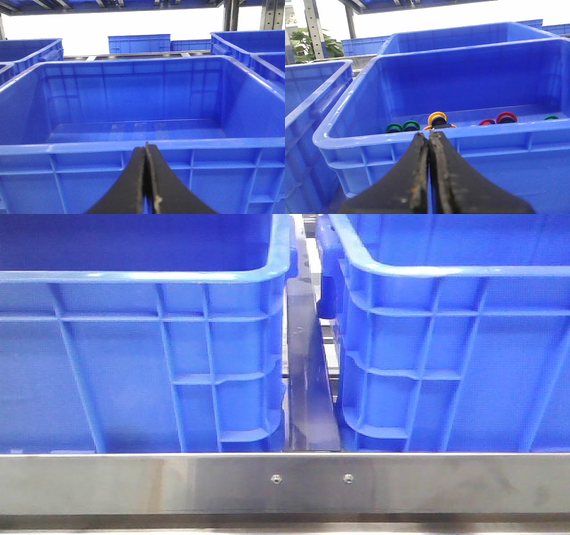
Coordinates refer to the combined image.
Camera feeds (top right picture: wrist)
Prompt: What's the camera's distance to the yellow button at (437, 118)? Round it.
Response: 17in

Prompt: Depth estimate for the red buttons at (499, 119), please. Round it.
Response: 17in

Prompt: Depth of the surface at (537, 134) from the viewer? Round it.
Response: 8in

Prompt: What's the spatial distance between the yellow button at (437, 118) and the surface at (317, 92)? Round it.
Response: 8in

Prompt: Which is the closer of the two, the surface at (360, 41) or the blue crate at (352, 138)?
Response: The blue crate at (352, 138)

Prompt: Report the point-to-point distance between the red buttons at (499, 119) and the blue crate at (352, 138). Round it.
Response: 12in

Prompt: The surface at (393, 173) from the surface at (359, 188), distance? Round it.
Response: 7in

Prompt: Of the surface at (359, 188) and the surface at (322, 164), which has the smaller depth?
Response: The surface at (359, 188)

